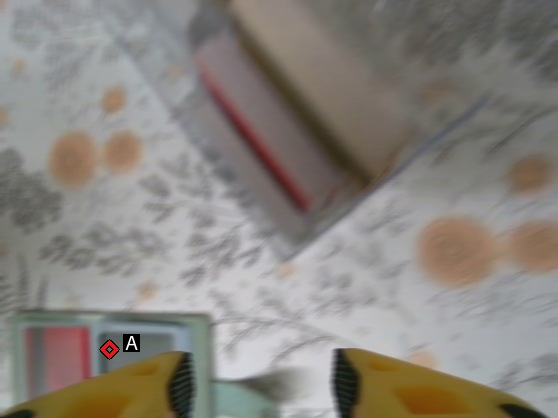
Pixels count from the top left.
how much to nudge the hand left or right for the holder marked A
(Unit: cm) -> Approximately 10.4 cm left.
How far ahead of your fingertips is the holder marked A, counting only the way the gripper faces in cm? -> Roughly 12.7 cm.
